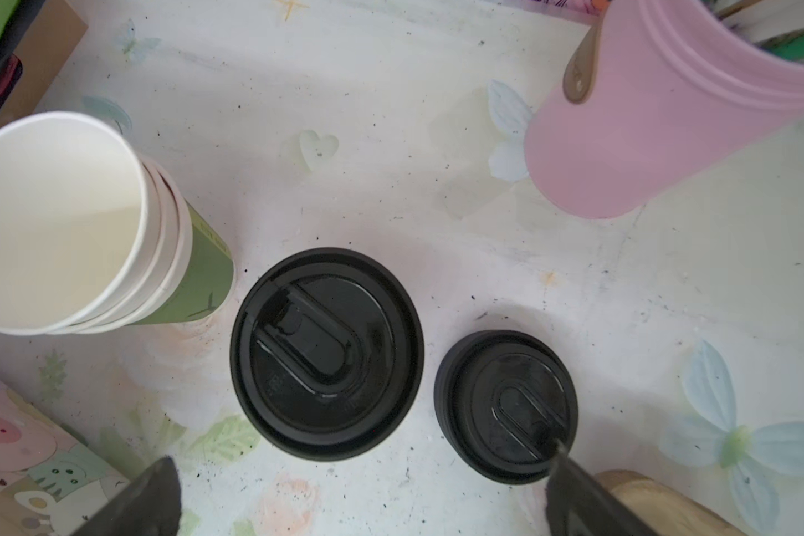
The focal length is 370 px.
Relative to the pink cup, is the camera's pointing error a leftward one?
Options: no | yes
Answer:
yes
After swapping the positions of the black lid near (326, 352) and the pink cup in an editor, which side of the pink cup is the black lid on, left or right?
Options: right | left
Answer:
right
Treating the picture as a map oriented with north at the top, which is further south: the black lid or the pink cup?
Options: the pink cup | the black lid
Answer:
the black lid
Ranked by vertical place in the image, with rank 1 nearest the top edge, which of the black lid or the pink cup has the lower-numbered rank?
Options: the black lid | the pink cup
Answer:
the pink cup
